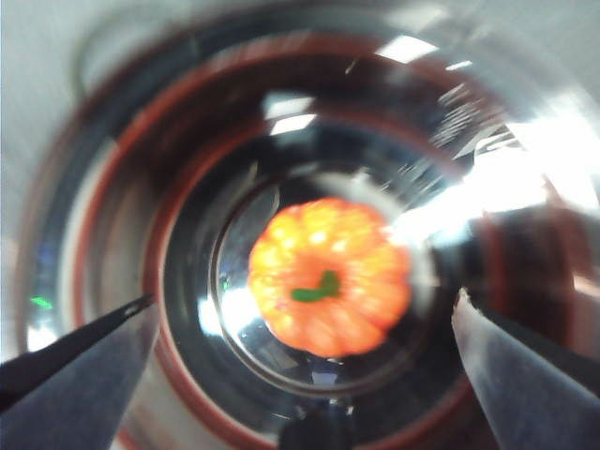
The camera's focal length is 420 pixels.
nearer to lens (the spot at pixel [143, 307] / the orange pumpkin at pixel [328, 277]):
The spot at pixel [143, 307].
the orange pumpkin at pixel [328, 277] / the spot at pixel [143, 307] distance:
3.5in.
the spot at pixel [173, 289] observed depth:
9.5in.
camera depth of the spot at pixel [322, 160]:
10.0in.
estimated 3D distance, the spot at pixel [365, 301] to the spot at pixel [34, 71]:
11.5in.
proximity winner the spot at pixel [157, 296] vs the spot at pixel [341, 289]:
The spot at pixel [341, 289].
